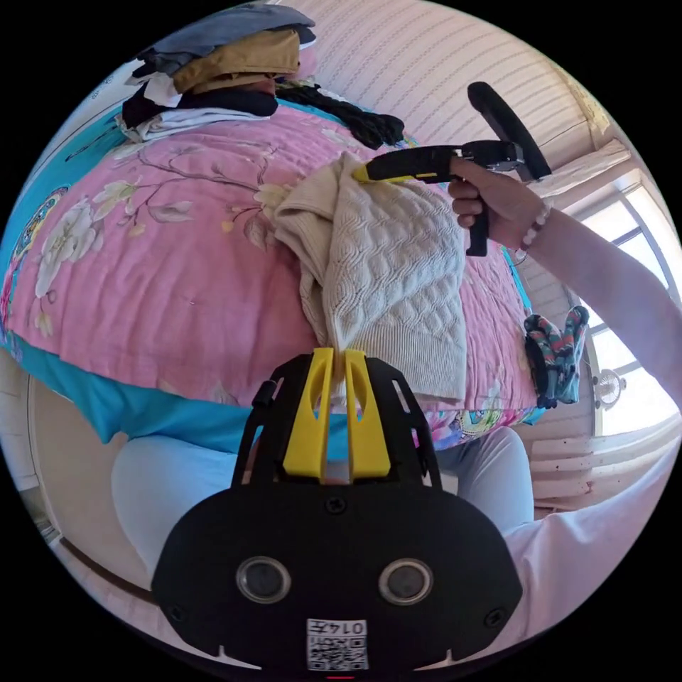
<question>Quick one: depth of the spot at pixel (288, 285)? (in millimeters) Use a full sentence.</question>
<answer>From where the picture was taken, the spot at pixel (288, 285) is about 188 mm away.</answer>
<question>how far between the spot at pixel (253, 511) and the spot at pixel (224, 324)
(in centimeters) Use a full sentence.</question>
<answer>From the spot at pixel (253, 511) to the spot at pixel (224, 324) it is 14.7 cm.</answer>
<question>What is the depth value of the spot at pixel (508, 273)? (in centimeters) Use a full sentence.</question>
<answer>The spot at pixel (508, 273) sits 81.2 cm from the camera.</answer>
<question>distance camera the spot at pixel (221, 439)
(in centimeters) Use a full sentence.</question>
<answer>The camera sees the spot at pixel (221, 439) at a depth of 17.2 cm.</answer>
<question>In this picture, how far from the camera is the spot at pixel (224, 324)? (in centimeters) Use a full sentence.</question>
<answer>In camera coordinates, the spot at pixel (224, 324) has a depth of 15.0 cm.</answer>
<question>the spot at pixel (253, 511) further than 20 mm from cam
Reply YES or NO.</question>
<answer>YES.</answer>
